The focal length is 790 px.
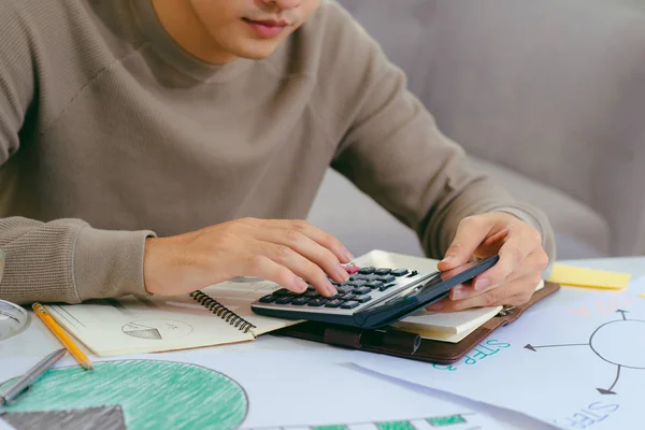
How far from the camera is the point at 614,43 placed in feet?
5.50

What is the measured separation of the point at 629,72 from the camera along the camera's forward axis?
1649mm

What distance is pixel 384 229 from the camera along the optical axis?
1.64 meters

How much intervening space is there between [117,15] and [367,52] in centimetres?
40

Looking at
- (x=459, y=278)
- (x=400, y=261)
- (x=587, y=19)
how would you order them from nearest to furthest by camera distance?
(x=459, y=278), (x=400, y=261), (x=587, y=19)

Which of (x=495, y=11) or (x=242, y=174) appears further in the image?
(x=495, y=11)

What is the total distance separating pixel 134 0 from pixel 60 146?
0.20 metres

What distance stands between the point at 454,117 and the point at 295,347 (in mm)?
1410

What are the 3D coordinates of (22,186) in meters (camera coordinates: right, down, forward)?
(-0.39, -0.04, 1.02)

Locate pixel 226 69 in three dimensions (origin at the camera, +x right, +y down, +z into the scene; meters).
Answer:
(-0.13, -0.19, 1.04)

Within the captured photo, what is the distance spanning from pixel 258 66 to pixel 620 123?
0.91 m

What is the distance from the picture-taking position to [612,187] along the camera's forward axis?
1685 mm

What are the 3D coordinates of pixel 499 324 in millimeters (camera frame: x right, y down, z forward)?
(161, 100, 720)

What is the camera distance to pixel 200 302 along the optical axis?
2.48 feet

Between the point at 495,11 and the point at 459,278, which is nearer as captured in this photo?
the point at 459,278

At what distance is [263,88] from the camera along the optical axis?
111cm

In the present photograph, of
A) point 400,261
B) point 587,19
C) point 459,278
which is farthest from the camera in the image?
point 587,19

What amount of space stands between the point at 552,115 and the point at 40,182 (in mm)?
1186

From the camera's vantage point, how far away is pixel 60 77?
0.94 meters

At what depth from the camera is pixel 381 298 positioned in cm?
68

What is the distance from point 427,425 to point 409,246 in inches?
44.5

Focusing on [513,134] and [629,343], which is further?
[513,134]

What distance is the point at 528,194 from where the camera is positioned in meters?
1.75
